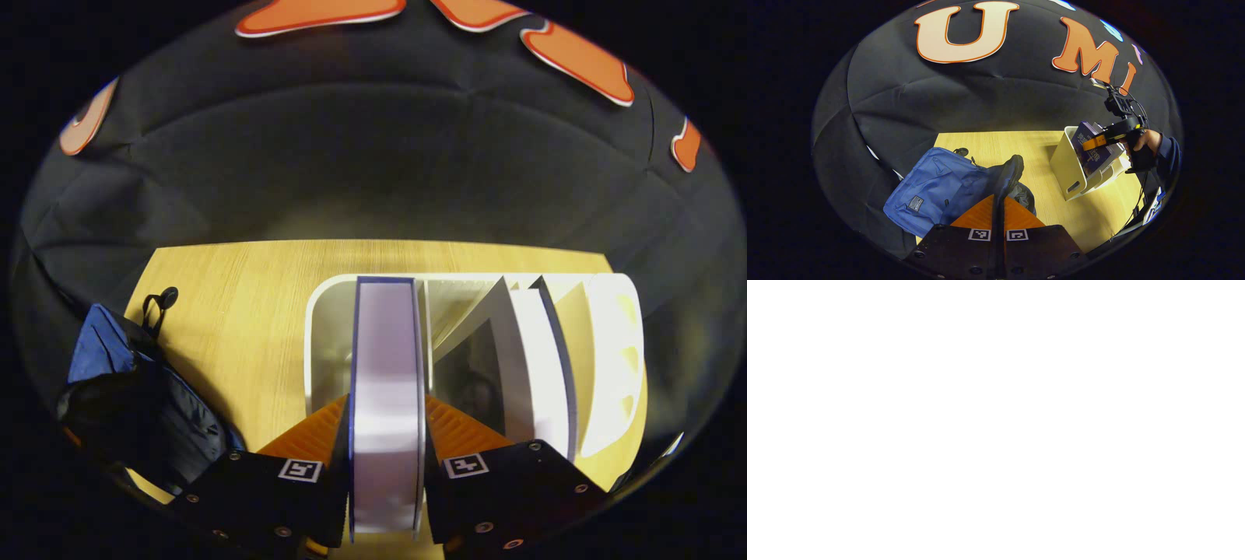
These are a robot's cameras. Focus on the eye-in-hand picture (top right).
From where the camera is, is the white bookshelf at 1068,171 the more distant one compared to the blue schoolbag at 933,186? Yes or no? yes
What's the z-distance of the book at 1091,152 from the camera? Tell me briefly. The depth at the book at 1091,152 is 29.0 centimetres.
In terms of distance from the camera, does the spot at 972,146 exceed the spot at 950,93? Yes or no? yes
